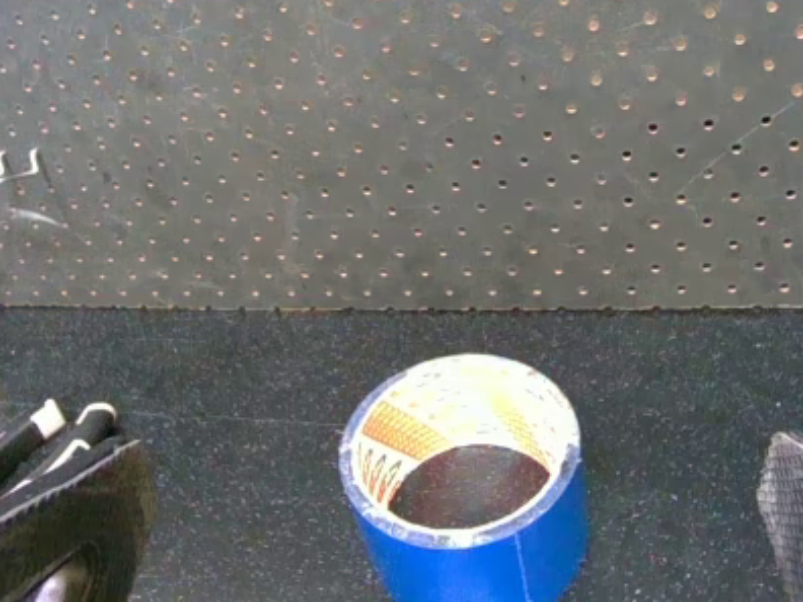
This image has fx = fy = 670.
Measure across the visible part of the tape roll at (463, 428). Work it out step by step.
Actual size: about 8.4 cm
Opposite edges: (341, 478), (582, 478)
Apparent size = 582 - 341 = 241 px
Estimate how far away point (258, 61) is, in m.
0.355
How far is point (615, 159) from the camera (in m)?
0.332
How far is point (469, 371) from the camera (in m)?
0.269
